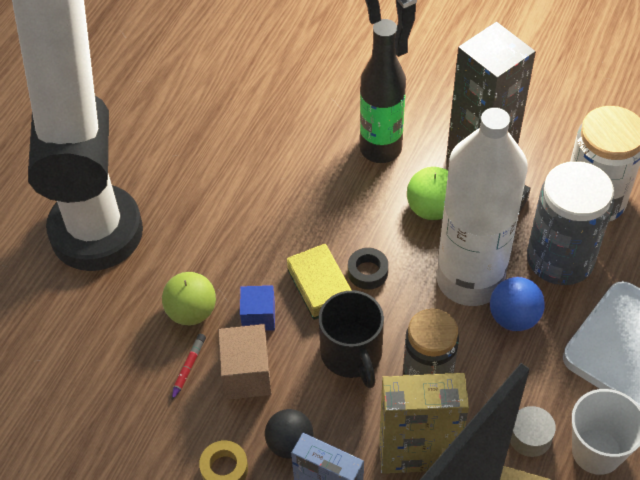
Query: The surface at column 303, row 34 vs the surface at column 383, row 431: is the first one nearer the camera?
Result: no
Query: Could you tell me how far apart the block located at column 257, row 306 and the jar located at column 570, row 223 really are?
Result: 0.39 metres
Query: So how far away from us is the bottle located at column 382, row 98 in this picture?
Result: 1.48 metres
